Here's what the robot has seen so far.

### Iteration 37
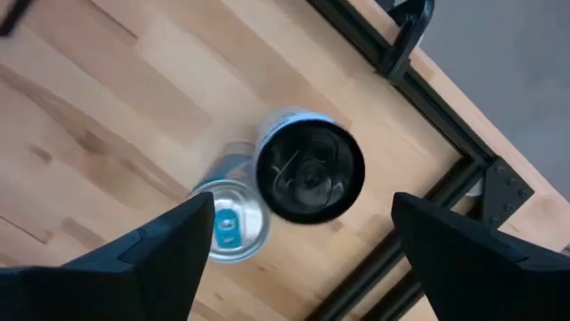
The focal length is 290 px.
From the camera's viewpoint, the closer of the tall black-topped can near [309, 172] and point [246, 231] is the tall black-topped can near [309, 172].
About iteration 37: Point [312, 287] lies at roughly 33.7 cm from the camera.
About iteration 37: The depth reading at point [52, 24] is 26.0 cm.

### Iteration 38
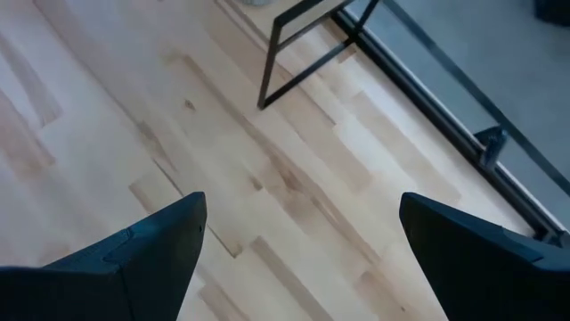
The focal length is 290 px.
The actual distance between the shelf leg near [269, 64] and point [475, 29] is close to 194.1 cm.
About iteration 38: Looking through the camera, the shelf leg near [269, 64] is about 31.1 cm away.
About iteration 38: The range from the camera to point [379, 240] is 39.9 cm.
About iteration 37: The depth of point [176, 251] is 7.6 cm.
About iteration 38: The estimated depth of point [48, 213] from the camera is 34.2 cm.
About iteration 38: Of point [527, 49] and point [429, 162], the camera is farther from point [527, 49].
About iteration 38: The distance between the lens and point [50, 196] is 34.8 cm.
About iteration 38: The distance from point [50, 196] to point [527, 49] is 233.7 cm.
